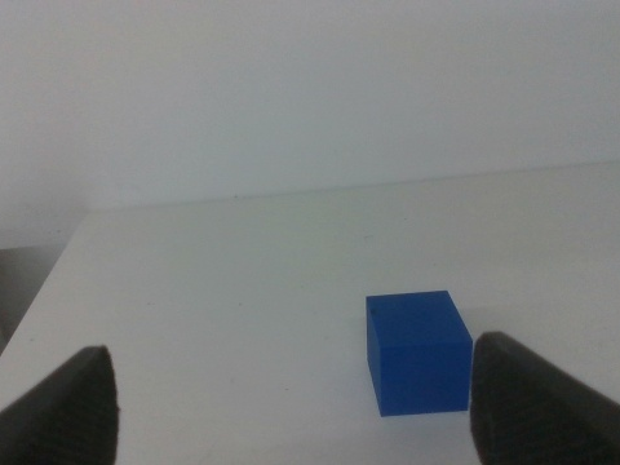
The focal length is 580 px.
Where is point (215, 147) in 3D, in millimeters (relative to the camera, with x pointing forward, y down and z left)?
(623, -91, 102)

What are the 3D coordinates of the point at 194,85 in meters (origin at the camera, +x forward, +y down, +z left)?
(0.592, -0.150, 0.118)

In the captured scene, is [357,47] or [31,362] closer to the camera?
[31,362]

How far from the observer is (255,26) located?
570 millimetres

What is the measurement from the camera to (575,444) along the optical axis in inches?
3.31

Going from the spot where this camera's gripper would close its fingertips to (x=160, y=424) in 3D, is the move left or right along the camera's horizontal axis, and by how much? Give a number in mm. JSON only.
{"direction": "left", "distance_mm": 90}

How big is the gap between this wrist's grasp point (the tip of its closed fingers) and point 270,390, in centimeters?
26.9

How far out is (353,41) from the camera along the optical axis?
0.584m

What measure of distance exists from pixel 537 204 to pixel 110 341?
421 mm

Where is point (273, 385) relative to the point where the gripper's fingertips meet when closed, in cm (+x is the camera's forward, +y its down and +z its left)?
(26.3, 6.9, 2.2)

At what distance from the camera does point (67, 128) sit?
602 mm

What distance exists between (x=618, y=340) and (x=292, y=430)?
0.223 metres

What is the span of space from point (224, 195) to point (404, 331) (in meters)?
0.358

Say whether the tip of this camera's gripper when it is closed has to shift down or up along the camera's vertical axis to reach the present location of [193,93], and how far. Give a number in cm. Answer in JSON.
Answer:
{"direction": "up", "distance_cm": 17.4}

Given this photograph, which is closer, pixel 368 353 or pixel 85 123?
pixel 368 353

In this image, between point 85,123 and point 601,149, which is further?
point 601,149

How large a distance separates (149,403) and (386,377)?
0.508 ft

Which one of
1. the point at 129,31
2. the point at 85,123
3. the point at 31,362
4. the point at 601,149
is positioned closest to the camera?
the point at 31,362

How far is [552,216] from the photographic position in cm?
56.7

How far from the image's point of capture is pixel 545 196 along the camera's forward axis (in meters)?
0.607

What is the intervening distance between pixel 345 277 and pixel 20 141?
0.377 m

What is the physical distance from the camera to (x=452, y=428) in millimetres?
340

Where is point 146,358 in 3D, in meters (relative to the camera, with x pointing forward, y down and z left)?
(0.415, 0.091, 0.117)

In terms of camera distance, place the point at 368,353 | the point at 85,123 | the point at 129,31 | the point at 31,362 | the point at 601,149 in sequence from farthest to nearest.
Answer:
the point at 601,149
the point at 85,123
the point at 129,31
the point at 31,362
the point at 368,353

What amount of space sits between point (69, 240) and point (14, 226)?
0.198 feet

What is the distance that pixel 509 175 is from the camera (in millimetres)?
664

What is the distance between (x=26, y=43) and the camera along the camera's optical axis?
1.839 feet
